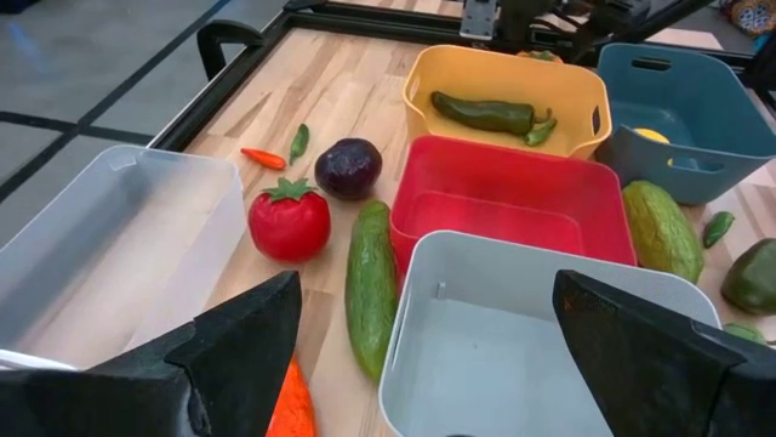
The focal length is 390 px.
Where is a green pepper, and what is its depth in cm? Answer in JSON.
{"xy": [494, 115], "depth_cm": 46.6}
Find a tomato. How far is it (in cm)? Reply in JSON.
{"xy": [289, 219], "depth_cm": 31.0}
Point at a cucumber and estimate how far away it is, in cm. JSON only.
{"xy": [370, 279], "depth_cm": 29.6}
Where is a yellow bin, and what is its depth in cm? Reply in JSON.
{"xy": [475, 74], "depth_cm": 48.5}
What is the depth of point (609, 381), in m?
0.08
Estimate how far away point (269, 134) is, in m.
0.47
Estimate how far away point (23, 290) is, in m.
0.29
